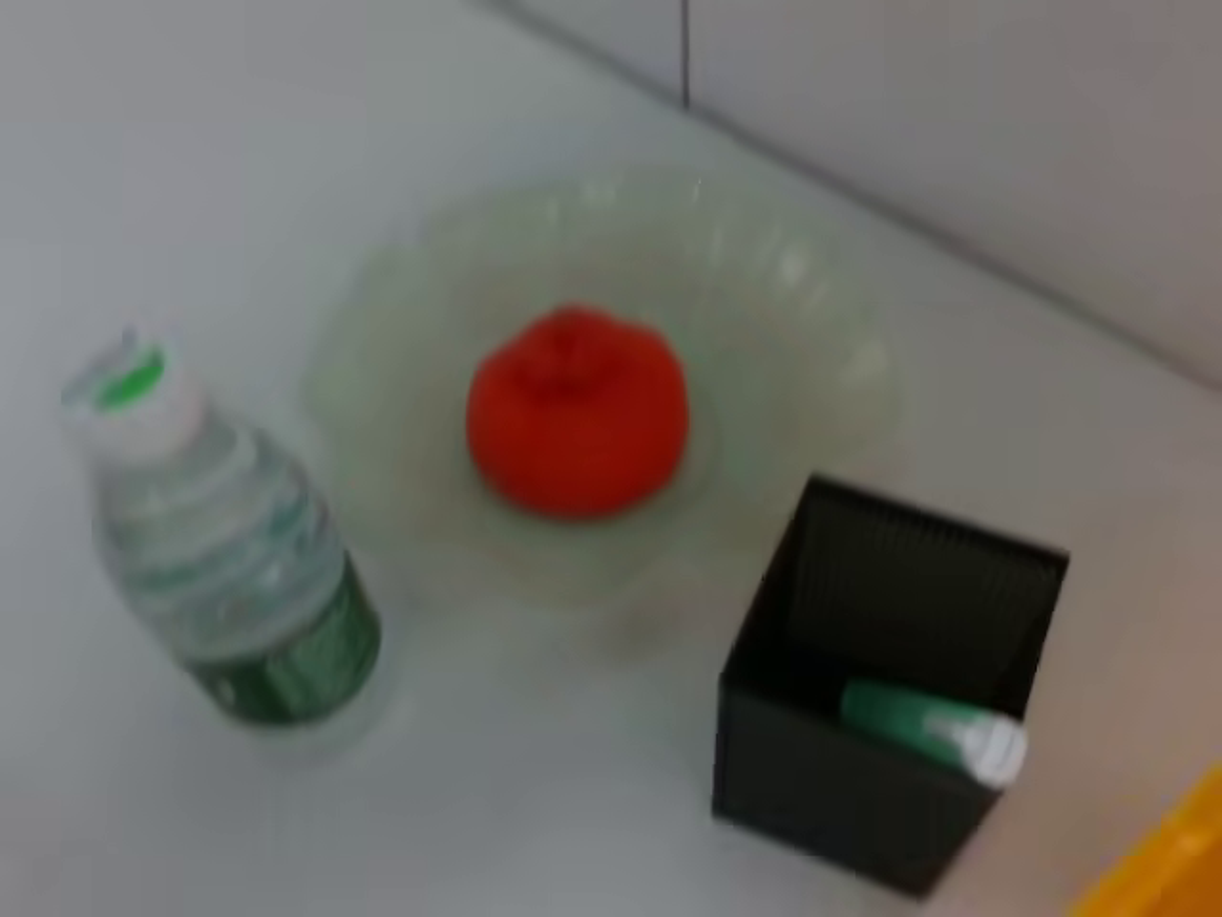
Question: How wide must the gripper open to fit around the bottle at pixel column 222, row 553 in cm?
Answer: 5.9cm wide.

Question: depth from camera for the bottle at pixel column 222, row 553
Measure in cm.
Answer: Around 30.5cm.

